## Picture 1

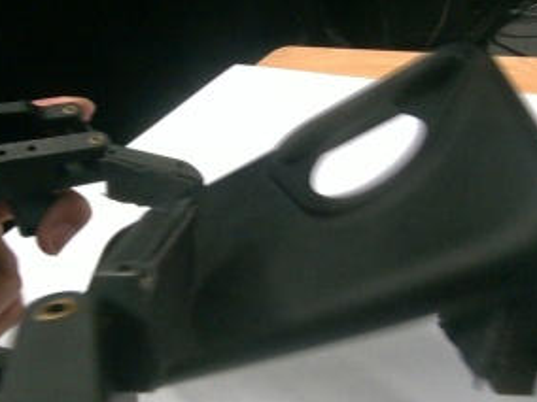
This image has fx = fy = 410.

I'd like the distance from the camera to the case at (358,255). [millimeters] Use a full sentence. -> The range from the camera to the case at (358,255) is 70 millimetres.
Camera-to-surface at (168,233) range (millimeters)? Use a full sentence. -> In camera coordinates, the surface at (168,233) has a depth of 111 millimetres.
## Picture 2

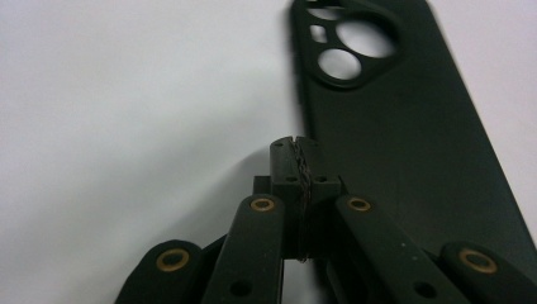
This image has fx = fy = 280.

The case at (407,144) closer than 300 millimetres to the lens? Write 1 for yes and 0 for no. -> 1
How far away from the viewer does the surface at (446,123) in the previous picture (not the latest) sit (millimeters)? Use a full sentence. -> The surface at (446,123) in the previous picture (not the latest) appears at a camera distance of 70 millimetres.
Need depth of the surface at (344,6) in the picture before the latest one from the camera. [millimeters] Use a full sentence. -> The surface at (344,6) in the picture before the latest one sits 1459 millimetres from the camera.
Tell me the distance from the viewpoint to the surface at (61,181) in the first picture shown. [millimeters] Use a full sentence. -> The depth of the surface at (61,181) in the first picture shown is 150 millimetres.
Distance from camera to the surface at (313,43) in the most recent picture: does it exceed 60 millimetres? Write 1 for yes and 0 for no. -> 1
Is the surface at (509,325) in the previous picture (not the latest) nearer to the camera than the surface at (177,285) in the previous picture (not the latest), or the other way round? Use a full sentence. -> Between the surface at (177,285) in the previous picture (not the latest) and the surface at (509,325) in the previous picture (not the latest), the one closer to the camera is the surface at (509,325) in the previous picture (not the latest).
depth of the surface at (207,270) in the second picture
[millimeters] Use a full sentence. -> The range from the camera to the surface at (207,270) in the second picture is 60 millimetres.
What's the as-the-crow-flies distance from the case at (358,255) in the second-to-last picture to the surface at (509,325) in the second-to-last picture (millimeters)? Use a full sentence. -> The distance from the case at (358,255) in the second-to-last picture to the surface at (509,325) in the second-to-last picture is 37 millimetres.
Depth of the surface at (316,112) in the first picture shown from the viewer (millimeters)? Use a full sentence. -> The range from the camera to the surface at (316,112) in the first picture shown is 454 millimetres.
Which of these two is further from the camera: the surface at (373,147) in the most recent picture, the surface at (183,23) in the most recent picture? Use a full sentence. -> As for the surface at (373,147) in the most recent picture and the surface at (183,23) in the most recent picture, the farther away is the surface at (183,23) in the most recent picture.
